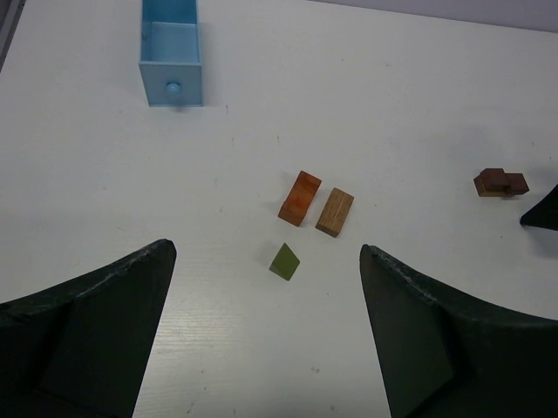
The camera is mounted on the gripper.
If the gripper moved a little to the left in this view, would it get closer to the tan-brown rectangle? -> no
Is the statement 'the tan-brown rectangle is to the right of the gripper, as the camera sees it' true or false? -> true
